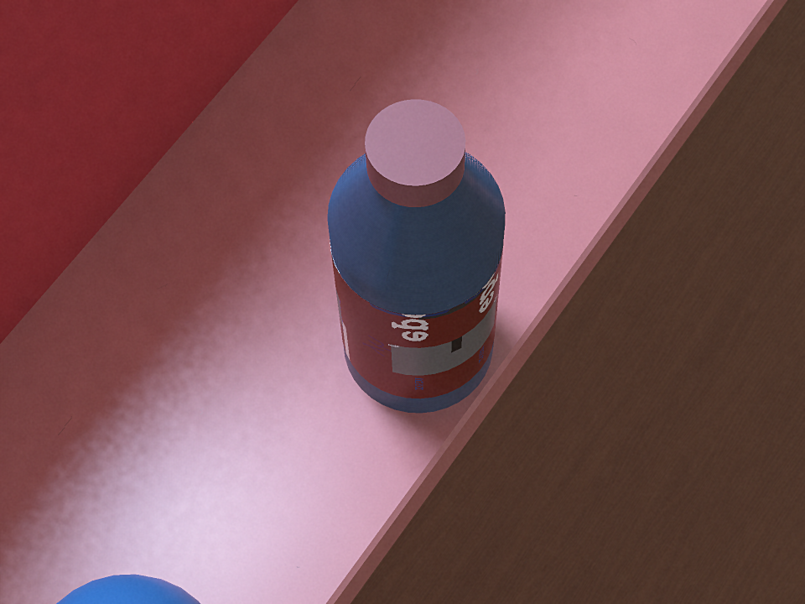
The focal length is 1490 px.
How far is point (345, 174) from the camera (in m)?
0.487
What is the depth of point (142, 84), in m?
0.569
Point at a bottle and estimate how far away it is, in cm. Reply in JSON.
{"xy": [417, 260], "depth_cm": 46.5}
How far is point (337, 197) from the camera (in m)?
0.481
